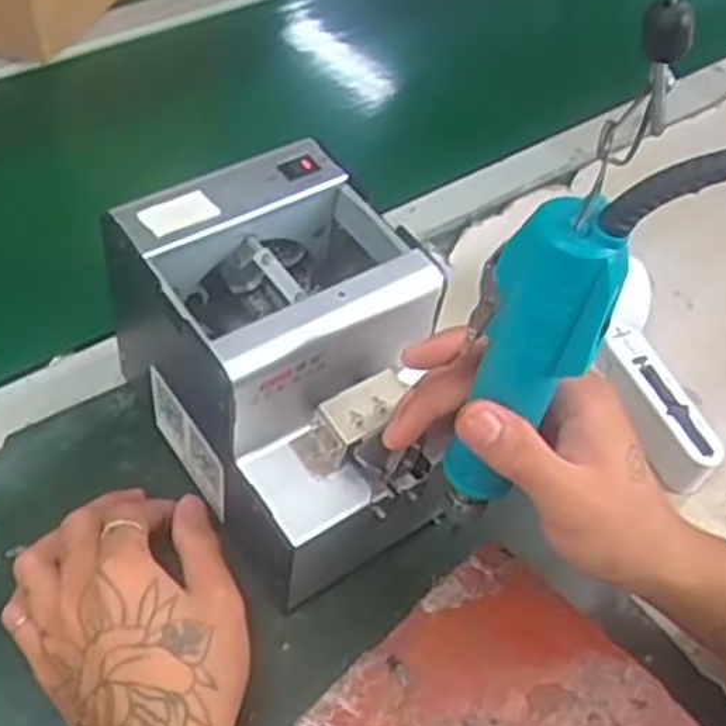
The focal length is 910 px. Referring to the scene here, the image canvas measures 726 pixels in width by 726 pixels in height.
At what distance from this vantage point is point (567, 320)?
1.110 feet

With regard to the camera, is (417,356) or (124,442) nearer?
(417,356)

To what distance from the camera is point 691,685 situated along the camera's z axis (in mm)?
482

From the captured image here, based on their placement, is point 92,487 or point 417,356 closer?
point 417,356

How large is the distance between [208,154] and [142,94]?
0.346 feet

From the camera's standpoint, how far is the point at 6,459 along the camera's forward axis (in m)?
0.513

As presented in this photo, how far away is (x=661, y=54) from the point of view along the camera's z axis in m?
0.254

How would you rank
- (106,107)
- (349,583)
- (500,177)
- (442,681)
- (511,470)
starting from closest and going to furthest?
1. (511,470)
2. (442,681)
3. (349,583)
4. (500,177)
5. (106,107)

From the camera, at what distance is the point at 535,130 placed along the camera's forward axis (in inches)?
59.76

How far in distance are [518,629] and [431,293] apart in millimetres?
171

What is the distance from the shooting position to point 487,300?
35.9 centimetres

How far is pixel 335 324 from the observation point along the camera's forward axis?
16.90 inches

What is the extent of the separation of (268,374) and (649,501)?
18.0 centimetres

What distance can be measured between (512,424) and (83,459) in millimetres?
270

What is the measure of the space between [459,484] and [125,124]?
58.9 cm

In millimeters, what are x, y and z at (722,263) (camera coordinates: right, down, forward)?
(260, -72, 657)

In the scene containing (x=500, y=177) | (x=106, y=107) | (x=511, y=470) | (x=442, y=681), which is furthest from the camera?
(x=106, y=107)

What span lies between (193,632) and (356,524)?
9.2 cm

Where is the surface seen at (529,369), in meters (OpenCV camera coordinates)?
(0.067, 0.002, 0.362)

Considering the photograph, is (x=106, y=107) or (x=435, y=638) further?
(x=106, y=107)

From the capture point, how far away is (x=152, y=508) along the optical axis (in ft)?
1.560

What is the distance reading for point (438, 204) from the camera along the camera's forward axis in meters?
0.688

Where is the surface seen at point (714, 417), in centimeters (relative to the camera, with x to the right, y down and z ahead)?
(22.7, 3.5, 58.9)
